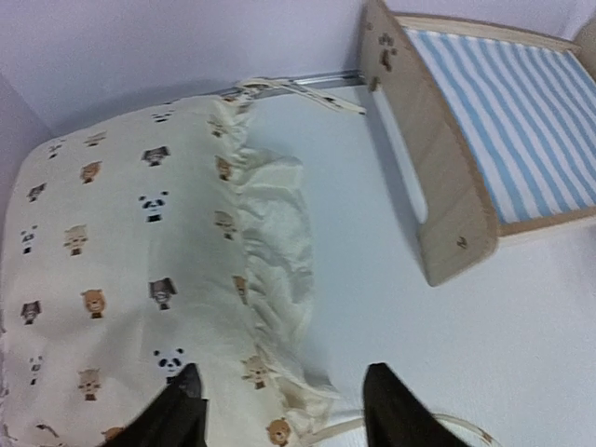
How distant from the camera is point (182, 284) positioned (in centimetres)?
26.0

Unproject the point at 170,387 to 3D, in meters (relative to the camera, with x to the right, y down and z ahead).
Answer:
(-0.033, 0.047, 0.076)

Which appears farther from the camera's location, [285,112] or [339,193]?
[285,112]

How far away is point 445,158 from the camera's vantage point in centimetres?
27.8

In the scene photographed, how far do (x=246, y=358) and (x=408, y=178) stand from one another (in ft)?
1.009

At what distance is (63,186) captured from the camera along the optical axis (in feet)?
0.985

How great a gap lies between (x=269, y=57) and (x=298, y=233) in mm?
295

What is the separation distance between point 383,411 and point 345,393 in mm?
272

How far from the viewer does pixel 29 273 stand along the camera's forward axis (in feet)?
0.853

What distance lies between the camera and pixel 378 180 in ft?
1.344

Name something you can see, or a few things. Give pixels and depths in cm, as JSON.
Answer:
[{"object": "cushion", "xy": [271, 279], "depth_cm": 32.8}]

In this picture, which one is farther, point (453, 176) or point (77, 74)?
point (77, 74)

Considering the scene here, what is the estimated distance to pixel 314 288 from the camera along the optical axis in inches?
14.04

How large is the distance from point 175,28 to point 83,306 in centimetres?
38.3

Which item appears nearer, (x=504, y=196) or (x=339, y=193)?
(x=504, y=196)

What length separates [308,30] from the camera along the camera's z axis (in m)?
0.430

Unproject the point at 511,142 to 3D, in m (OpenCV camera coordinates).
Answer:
(0.285, -0.098, 0.328)

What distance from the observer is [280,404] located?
25.8 centimetres
